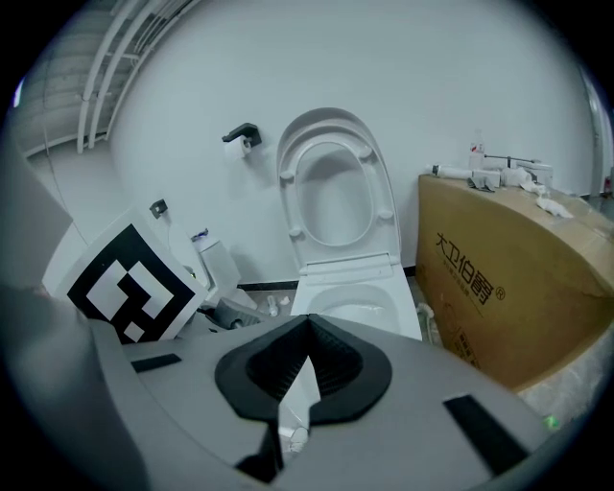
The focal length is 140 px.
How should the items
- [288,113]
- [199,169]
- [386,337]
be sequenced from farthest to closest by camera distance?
[199,169]
[288,113]
[386,337]

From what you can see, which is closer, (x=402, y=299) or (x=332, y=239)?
(x=402, y=299)

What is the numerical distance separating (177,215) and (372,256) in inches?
60.63

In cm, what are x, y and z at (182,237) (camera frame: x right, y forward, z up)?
(-72.8, 68.3, 3.8)

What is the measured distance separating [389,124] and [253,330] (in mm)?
834

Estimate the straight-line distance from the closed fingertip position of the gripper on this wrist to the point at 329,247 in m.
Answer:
0.41

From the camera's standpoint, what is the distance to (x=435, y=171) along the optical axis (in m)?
0.49

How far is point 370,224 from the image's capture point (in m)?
0.43

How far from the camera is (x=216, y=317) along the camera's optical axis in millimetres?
128

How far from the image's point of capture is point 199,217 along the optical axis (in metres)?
0.99

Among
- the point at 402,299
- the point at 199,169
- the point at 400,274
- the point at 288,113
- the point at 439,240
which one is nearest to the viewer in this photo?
the point at 402,299

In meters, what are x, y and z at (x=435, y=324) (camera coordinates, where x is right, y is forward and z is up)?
(0.650, 0.546, -0.416)

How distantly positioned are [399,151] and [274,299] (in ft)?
4.02

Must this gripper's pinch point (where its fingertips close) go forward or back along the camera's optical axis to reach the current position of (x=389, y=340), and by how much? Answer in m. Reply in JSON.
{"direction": "back", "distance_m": 0.044}

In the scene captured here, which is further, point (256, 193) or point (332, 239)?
point (256, 193)

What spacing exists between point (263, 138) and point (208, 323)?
842 mm

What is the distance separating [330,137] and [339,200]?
0.685 feet

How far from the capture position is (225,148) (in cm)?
58.6

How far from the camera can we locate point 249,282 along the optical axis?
1231 mm

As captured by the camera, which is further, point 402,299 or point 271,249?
point 271,249

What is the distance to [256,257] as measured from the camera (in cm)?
105.9

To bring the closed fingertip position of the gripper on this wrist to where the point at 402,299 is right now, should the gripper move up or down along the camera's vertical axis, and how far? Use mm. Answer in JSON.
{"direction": "down", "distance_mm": 103}

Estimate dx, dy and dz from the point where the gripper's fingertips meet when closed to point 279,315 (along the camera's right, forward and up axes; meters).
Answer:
(-0.201, 0.858, -0.456)

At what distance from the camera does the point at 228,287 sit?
838 mm

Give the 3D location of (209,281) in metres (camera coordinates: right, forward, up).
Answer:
(-0.594, 0.757, -0.225)

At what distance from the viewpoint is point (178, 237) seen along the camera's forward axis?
0.69m

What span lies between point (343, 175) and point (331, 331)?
49.0 cm
